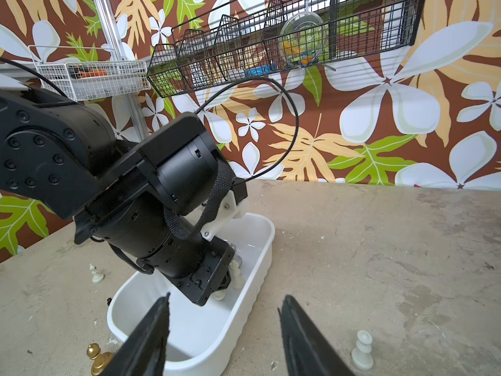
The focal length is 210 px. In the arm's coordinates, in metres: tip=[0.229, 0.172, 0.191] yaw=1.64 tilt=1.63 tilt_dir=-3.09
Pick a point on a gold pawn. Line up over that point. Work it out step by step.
Gold pawn: at (100, 358)
Where the gripper would land: below the image
Offset right in the image ≈ -0.187 m
Offset up in the image ≈ 0.094 m
Image right, in the arm's axes = (cos(yaw), sin(yaw)) = (cos(1.64), sin(1.64)) = (-0.069, 0.998)
Image up, in the arm's axes = (-sin(yaw), cos(yaw)) = (-0.998, -0.069)
Move = offset right * image right + offset up * image up = -0.187 * (-0.069, 0.998) + 0.094 * (-0.998, -0.069) = (-0.081, -0.193) m
New position = tip + move = (0.229, 0.172) + (-0.081, -0.193) = (0.148, -0.021) m
Distance to move = sqrt((-0.081)^2 + (-0.193)^2) = 0.209 m
Lined up to begin with (within 0.02 m)? 0.209 >= 0.02, so no
